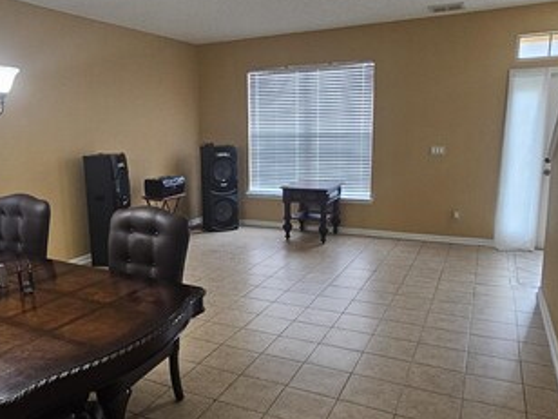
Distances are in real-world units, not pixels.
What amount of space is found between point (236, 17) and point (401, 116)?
7.40ft

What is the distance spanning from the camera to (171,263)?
2.24m

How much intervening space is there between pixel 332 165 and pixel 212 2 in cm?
268

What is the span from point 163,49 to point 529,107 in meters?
4.27

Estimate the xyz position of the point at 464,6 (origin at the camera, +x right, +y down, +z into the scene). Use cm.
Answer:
(184, -206, 491)

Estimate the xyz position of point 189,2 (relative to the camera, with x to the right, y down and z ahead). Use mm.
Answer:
(-870, -1948, 4282)

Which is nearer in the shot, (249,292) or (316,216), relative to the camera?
(249,292)

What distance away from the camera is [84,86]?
4.62 m

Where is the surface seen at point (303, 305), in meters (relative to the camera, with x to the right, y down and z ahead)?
(0.17, 0.77, 3.78)

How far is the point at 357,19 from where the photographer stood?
5303 mm

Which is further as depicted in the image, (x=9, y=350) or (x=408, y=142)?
(x=408, y=142)

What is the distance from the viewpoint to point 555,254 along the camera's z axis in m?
3.36

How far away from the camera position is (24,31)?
395 centimetres

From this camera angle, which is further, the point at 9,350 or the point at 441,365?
the point at 441,365

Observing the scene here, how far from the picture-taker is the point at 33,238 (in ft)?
8.68

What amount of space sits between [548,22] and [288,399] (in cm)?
463

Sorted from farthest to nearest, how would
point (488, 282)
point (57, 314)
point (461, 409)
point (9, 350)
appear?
point (488, 282)
point (461, 409)
point (57, 314)
point (9, 350)

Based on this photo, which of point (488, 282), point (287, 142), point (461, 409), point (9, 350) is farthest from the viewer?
point (287, 142)

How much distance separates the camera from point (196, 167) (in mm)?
6657

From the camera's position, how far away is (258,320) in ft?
11.5

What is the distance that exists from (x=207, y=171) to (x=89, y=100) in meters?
1.84

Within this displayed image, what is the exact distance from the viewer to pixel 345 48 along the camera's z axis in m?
5.78

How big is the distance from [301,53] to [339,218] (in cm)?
219
